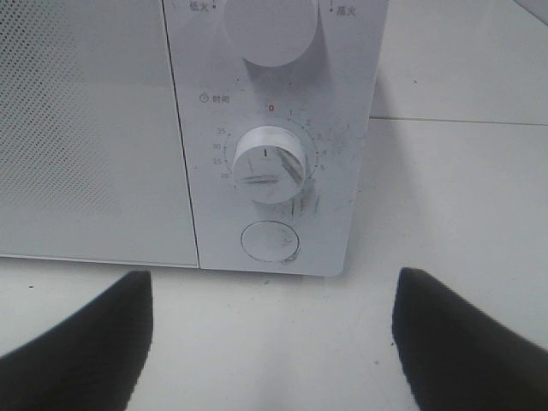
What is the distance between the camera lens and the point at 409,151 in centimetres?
43.6

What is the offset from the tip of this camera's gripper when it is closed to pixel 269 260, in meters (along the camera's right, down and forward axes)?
(-0.003, 0.014, 0.153)

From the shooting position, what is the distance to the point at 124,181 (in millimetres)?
242

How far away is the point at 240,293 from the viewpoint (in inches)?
11.41

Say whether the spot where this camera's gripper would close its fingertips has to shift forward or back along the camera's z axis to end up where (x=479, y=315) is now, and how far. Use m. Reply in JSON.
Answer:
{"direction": "back", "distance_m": 0.029}

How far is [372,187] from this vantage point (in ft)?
1.270

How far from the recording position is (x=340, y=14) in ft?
0.581

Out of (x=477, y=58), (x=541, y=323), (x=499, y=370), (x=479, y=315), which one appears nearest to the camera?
(x=499, y=370)

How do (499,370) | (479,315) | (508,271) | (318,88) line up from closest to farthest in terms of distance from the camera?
(499,370) → (479,315) → (318,88) → (508,271)

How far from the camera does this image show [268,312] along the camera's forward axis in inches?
10.97

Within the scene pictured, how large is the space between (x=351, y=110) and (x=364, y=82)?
15mm

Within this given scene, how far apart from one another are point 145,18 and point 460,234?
277 mm

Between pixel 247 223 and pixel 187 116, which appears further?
pixel 247 223

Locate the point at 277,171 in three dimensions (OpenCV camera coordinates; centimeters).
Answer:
(0.2, -0.9, 20.8)

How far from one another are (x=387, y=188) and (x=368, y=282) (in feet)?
0.374

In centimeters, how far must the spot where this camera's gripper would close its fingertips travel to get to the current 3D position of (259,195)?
10.2

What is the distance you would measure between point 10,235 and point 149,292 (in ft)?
0.690

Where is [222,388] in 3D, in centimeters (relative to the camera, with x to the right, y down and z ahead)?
(-2.9, 11.0, 23.9)

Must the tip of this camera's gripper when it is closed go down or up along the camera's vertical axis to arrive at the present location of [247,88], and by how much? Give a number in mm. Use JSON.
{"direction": "up", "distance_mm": 78}

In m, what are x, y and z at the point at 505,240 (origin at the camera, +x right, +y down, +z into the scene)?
(0.180, 0.040, 0.336)

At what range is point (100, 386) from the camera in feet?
0.280

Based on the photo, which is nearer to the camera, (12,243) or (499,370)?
(499,370)

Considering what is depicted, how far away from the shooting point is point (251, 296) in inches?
11.32

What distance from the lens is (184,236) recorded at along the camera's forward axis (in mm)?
266

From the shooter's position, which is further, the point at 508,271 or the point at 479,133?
the point at 479,133

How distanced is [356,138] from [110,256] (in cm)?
17.8

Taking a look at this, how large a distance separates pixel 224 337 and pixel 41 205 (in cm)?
13.6
